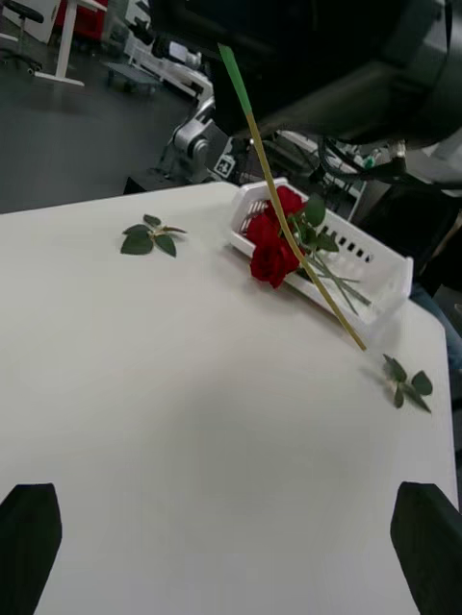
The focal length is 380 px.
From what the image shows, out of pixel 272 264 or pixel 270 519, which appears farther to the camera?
pixel 272 264

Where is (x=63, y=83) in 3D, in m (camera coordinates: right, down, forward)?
(-1.696, -2.306, 3.820)

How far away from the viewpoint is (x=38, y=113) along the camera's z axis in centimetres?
293.0

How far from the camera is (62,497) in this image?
0.292 m

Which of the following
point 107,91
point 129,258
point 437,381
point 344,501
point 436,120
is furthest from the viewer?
point 107,91

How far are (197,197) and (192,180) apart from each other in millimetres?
1472

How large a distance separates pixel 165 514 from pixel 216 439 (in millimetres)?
97

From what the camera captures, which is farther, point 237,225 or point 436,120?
point 237,225

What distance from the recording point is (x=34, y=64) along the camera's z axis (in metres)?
3.649

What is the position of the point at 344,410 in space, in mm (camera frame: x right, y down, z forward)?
(160, 143, 522)

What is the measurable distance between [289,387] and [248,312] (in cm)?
15.1

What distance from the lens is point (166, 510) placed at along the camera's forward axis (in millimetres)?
318

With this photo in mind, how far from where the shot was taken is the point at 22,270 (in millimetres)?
464

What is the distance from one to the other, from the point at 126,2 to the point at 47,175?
12.452ft

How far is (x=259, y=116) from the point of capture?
7.51 inches

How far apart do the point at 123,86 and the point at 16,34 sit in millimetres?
1220

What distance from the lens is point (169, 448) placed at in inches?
14.35

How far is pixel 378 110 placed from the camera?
0.189 meters

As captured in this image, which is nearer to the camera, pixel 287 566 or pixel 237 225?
pixel 287 566

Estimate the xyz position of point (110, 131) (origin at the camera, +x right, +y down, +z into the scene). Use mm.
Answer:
(-1052, -1570, 3323)

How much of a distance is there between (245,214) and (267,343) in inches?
12.65

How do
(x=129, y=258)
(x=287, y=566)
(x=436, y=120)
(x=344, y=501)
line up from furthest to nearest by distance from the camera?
1. (x=129, y=258)
2. (x=344, y=501)
3. (x=287, y=566)
4. (x=436, y=120)

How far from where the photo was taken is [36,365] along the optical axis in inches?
14.59
